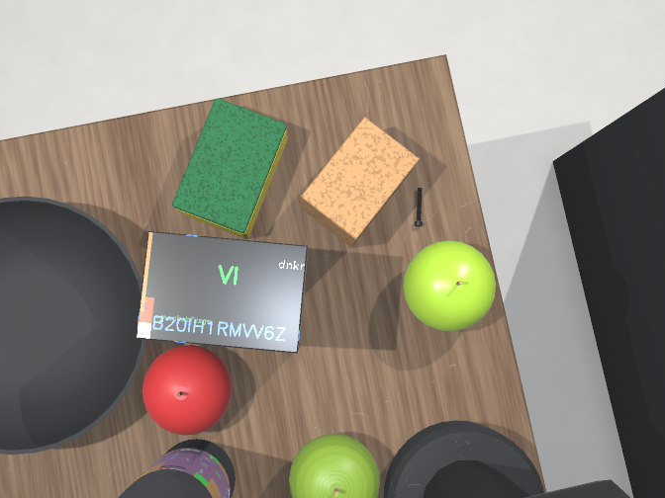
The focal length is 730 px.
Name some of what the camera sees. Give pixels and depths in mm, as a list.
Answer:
- box [357,182]: 516 mm
- bowl [17,325]: 548 mm
- sponge [231,168]: 529 mm

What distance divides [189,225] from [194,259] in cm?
15.2

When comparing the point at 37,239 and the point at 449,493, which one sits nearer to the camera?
the point at 449,493

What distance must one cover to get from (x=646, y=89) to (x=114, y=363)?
1.169 metres

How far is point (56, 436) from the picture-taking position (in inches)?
19.94

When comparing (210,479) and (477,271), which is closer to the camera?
(210,479)

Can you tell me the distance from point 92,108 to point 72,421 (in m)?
0.916

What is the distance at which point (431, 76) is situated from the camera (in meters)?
0.585

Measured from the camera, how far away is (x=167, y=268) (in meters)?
0.417

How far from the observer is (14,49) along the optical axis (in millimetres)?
1318

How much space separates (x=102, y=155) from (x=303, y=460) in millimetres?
280

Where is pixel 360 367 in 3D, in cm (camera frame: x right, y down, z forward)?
(2.2, 9.1, 55.9)

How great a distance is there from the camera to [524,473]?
20.50 inches

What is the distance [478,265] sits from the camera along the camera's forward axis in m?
0.514

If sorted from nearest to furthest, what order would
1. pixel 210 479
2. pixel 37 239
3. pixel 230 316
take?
pixel 230 316 < pixel 210 479 < pixel 37 239

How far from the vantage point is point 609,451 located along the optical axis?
1285 mm

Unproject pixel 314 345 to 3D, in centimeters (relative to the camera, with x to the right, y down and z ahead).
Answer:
(-1.4, 7.4, 55.9)

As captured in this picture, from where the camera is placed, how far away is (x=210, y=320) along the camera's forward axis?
41.5 cm
